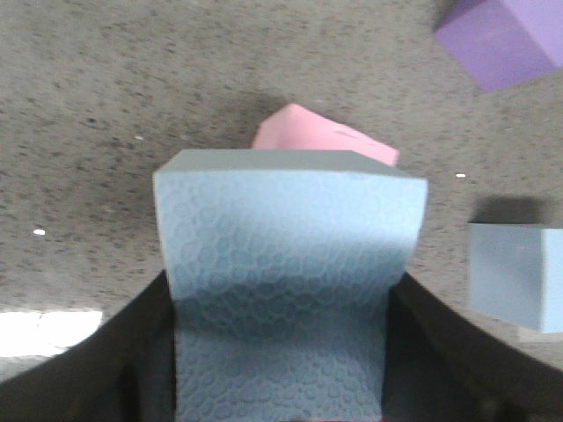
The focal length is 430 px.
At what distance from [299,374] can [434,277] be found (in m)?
0.22

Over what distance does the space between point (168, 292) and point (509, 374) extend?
0.221ft

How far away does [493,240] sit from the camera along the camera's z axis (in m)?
0.28

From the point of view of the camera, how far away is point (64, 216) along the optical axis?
23.1cm

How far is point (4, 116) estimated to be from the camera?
0.23m

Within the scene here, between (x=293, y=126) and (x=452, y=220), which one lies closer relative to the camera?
(x=293, y=126)

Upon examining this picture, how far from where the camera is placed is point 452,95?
11.94 inches

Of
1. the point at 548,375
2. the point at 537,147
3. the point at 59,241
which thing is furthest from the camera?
the point at 537,147

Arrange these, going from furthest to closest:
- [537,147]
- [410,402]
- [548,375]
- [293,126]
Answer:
[537,147]
[293,126]
[410,402]
[548,375]

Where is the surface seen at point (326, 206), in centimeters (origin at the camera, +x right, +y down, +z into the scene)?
(1.0, 0.3, 9.3)

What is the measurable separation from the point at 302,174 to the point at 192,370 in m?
0.05

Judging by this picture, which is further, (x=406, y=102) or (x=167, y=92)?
(x=406, y=102)

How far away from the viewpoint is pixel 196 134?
25.2cm

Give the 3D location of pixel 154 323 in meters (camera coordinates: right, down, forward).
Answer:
(-0.025, 0.026, 0.085)

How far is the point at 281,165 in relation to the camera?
97mm

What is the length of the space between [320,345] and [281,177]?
4.1 centimetres

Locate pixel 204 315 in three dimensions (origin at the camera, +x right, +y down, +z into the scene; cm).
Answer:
(-1.7, 2.7, 9.6)

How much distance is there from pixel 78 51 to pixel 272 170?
0.19 metres

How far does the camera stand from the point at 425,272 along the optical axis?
294 millimetres

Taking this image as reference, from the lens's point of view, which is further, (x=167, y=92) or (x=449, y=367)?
(x=167, y=92)

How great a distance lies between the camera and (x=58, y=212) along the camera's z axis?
9.07 inches

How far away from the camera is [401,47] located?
292 mm

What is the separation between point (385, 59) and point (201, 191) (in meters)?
0.23
